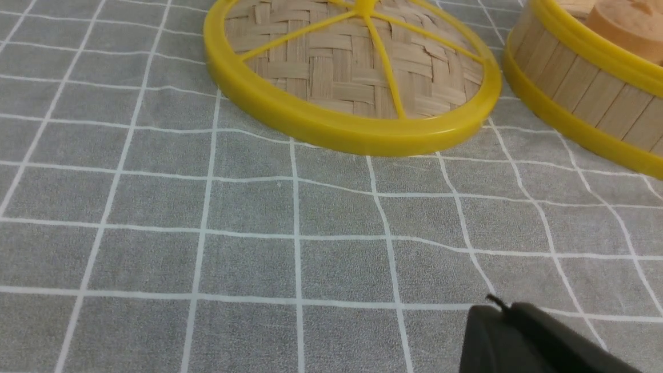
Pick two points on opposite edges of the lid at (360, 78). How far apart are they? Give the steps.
True size ≈ 20.9 cm
Opposite edges: (212, 78), (501, 78)
Size in pixels = 501 − 212 = 289 px
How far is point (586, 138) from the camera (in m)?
0.36
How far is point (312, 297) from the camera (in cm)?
24.0
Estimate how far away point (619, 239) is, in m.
0.30
